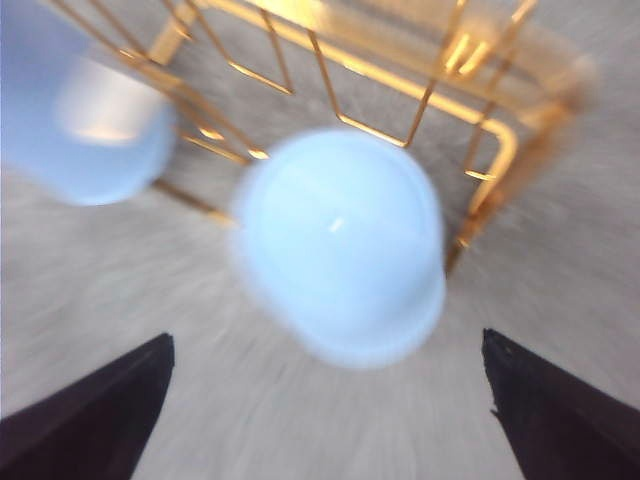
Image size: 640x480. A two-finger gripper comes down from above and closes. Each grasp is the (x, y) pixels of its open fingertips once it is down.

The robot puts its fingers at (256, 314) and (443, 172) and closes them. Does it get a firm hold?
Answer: Yes

